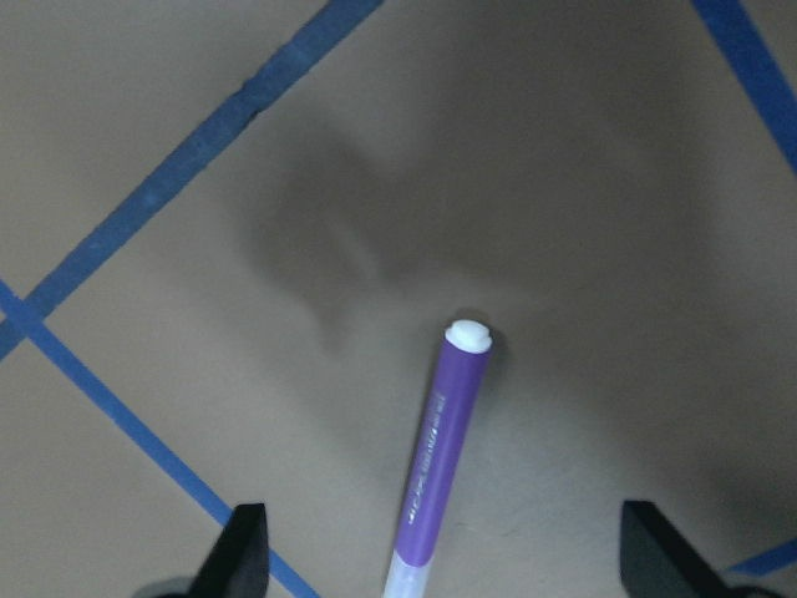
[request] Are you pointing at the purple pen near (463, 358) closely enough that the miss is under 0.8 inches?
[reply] No.
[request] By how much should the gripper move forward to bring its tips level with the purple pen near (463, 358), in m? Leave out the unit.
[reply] 0.032
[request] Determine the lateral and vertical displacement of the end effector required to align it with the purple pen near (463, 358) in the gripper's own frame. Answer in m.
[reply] 0.008 to the right, then 0.036 up
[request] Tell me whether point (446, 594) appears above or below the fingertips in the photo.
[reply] Below.
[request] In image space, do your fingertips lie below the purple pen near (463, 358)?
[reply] Yes.
